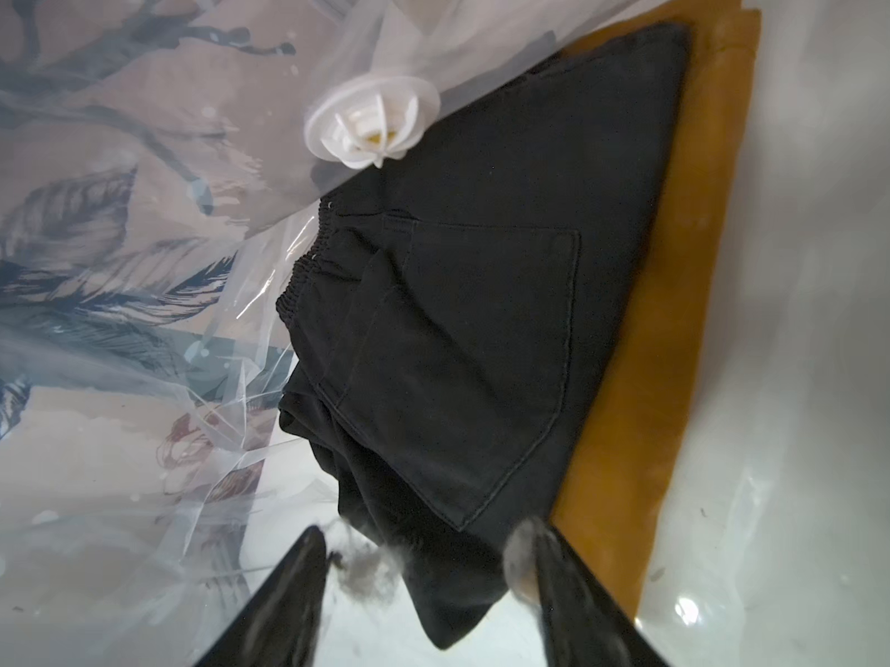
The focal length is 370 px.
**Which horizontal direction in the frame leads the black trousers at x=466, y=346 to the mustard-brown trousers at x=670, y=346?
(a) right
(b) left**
a

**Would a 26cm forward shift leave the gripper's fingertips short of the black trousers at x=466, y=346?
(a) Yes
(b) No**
b

